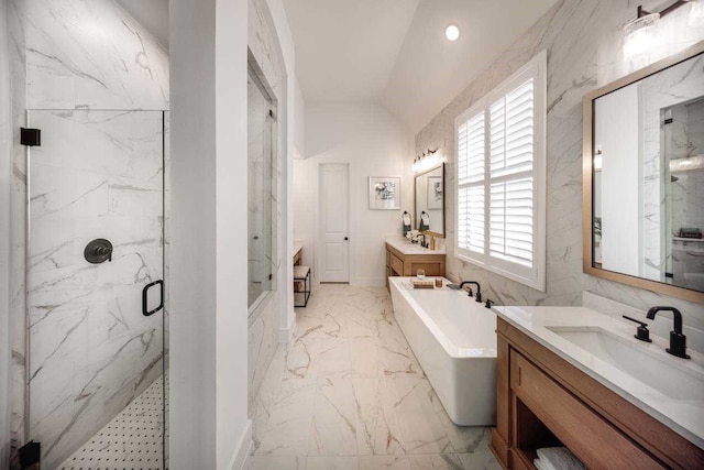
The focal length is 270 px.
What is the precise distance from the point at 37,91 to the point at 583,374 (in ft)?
8.44

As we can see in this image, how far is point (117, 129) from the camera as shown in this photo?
1.65 meters

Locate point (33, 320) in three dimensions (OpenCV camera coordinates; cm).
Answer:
(-149, 40, 129)

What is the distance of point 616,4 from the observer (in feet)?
4.39

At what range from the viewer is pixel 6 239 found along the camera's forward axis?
1190 millimetres

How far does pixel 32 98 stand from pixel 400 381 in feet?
8.89

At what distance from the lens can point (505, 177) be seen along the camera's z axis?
7.50 feet

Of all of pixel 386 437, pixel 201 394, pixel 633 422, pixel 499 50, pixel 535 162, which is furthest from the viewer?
pixel 499 50

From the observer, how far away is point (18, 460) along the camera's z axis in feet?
4.06

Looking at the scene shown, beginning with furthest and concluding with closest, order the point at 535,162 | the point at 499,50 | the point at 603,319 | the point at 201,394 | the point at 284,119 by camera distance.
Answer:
1. the point at 284,119
2. the point at 499,50
3. the point at 535,162
4. the point at 603,319
5. the point at 201,394

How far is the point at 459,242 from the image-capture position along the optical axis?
10.4 ft

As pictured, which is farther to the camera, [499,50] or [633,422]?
[499,50]

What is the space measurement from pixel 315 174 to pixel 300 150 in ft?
1.78

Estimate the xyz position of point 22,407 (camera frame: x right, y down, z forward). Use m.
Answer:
(-1.49, 0.78, 1.25)

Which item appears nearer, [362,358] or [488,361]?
[488,361]

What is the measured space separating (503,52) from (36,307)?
3466 mm

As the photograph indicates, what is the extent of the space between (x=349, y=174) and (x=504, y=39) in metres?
3.18

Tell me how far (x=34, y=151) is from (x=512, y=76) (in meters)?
2.99

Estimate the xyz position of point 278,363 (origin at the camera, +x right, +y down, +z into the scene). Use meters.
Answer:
(-0.63, 1.12, 2.38)

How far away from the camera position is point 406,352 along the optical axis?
2.57 m

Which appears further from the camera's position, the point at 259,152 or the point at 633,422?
the point at 259,152

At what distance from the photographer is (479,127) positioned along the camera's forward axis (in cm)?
270

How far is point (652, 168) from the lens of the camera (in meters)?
1.17
